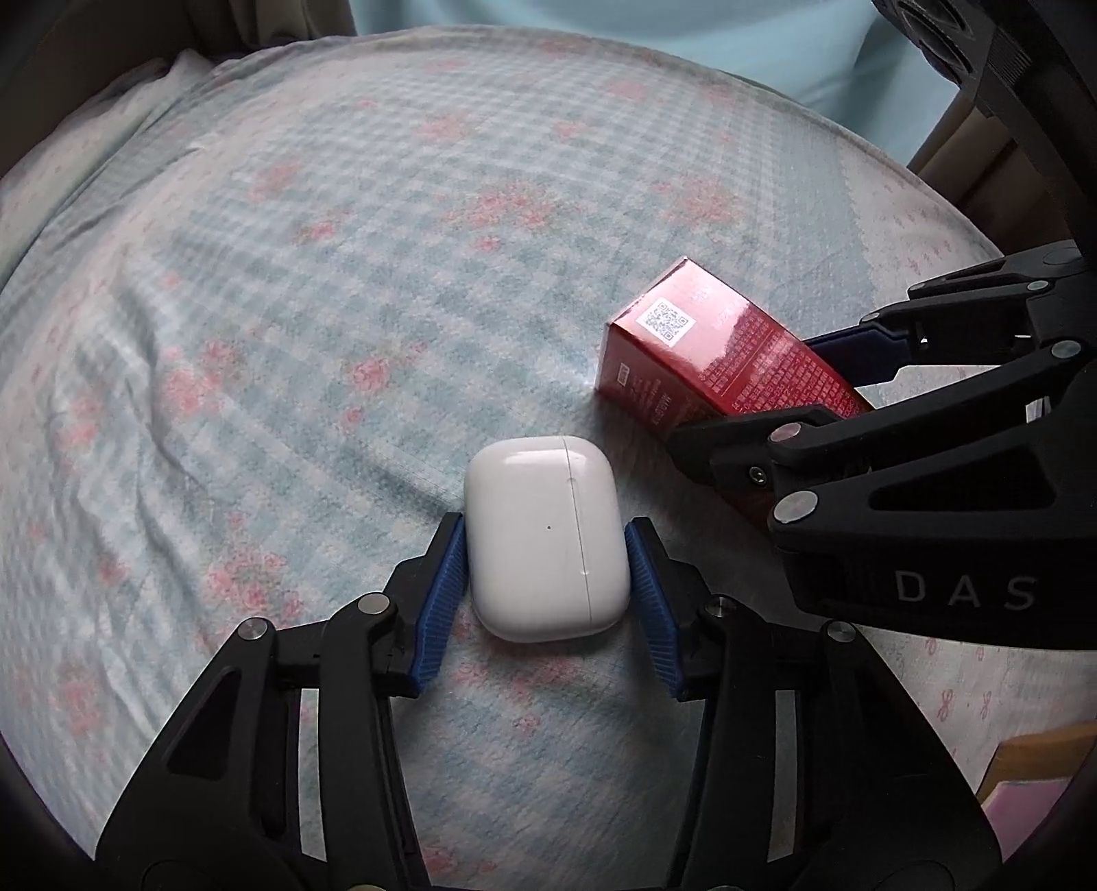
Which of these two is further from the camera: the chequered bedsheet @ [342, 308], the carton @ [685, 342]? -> the chequered bedsheet
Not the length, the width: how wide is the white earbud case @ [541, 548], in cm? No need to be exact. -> approx. 4 cm
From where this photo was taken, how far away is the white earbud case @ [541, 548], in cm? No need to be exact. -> approx. 11 cm
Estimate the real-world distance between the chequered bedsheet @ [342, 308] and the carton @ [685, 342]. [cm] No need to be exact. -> approx. 13 cm
